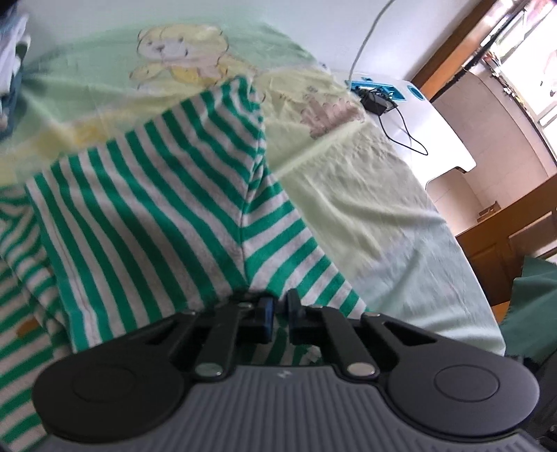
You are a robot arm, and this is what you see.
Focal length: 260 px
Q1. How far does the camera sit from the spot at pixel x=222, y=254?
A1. 16.2 centimeters

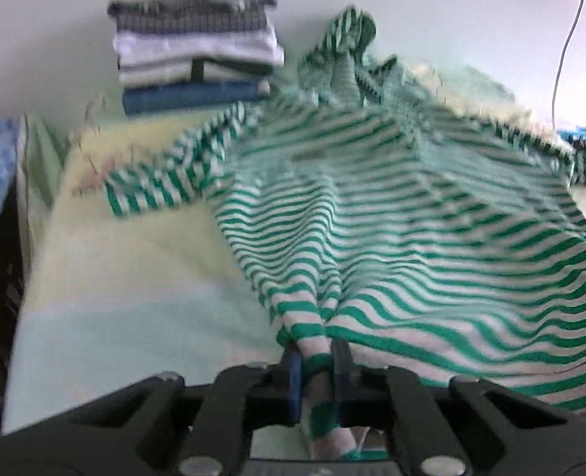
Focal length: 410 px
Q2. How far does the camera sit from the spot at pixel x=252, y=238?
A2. 39.2 centimeters

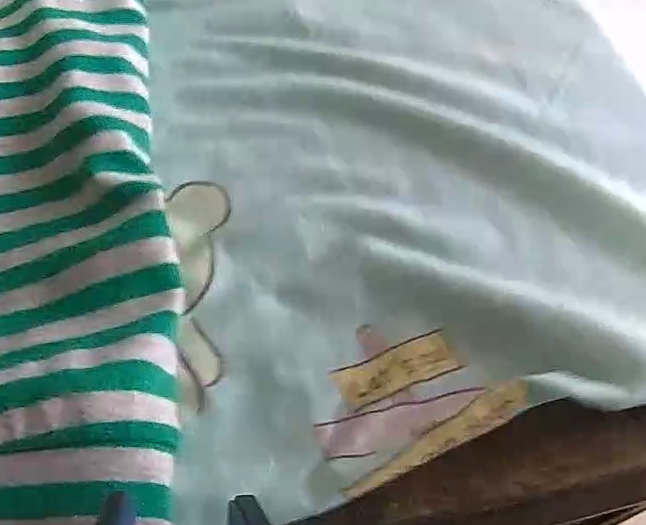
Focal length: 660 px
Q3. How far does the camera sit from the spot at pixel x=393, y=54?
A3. 29.6 centimeters

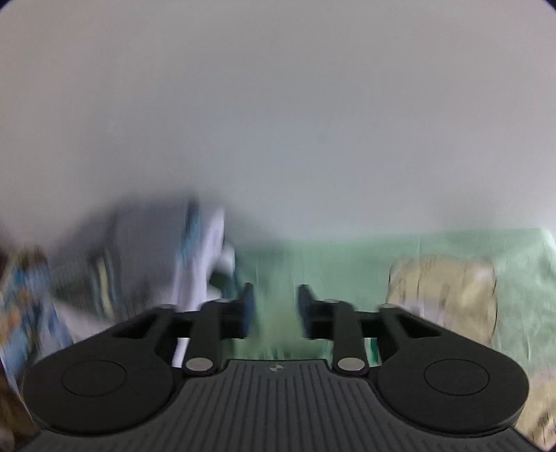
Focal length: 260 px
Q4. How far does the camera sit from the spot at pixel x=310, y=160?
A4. 27.3 centimeters

